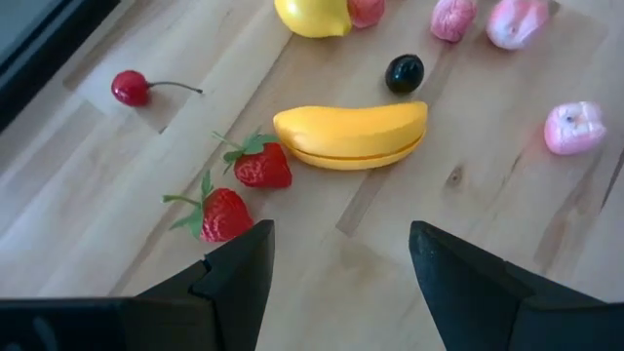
Left or right: which direction should I push the cherry at pixel [131, 86] to widen its gap from the photo's centre line? Answer in JSON. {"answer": "left"}
If I crop a thin strip at a time from the left side, which of the cherry at pixel [131, 86] or the banana at pixel [345, 139] stays in the picture longer? Answer in JSON. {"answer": "the banana"}
